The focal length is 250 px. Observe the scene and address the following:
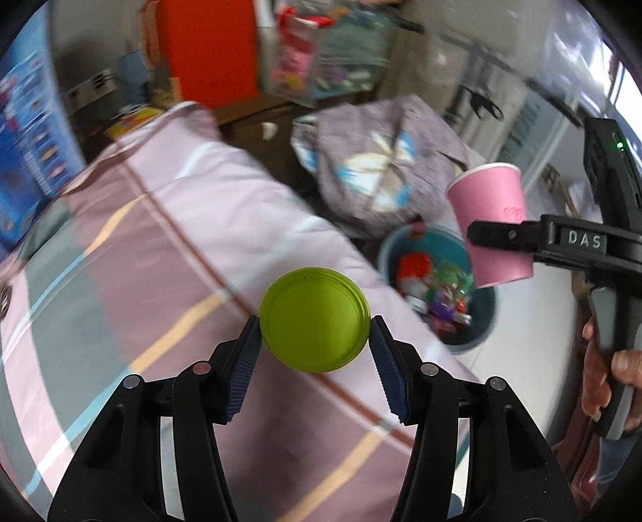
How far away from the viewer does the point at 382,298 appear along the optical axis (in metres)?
0.243

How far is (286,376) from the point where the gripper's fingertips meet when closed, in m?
0.100

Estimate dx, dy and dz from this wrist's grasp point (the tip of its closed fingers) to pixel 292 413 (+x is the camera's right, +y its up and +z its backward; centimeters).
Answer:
(-1.8, -9.7, -5.2)

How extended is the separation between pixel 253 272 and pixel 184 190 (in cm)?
15.0

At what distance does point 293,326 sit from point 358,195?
323 millimetres

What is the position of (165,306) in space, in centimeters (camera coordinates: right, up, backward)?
(-15.7, -4.8, -22.5)

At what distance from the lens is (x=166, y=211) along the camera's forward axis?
0.280m

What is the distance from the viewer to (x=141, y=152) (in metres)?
0.320

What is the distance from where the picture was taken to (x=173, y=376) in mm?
188

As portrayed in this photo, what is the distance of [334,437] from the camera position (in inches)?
6.83

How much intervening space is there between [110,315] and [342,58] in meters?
0.687

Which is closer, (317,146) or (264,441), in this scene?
(264,441)

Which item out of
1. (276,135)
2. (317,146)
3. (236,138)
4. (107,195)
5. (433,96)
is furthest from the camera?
(433,96)

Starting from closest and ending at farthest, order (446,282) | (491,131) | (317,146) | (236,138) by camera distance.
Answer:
(446,282) → (317,146) → (236,138) → (491,131)

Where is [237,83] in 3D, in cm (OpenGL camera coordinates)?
(-17.8, 41.4, -44.9)

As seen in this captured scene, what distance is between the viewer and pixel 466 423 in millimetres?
176

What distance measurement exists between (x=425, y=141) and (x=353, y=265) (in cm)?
35.5

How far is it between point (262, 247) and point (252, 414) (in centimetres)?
17.4

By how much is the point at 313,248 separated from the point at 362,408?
0.554ft

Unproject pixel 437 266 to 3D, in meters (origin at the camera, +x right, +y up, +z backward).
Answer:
(0.234, -0.011, -0.423)

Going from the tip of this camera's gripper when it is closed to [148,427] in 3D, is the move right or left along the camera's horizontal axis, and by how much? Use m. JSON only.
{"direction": "left", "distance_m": 0.052}

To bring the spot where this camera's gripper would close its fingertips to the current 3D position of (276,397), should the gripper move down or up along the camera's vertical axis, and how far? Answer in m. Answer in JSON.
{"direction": "down", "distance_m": 0.084}

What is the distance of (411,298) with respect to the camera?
0.394 meters

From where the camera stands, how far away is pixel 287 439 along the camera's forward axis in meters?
0.169

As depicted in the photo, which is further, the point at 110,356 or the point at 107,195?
the point at 107,195

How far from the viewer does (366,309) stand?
123 millimetres

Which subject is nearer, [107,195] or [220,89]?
[107,195]
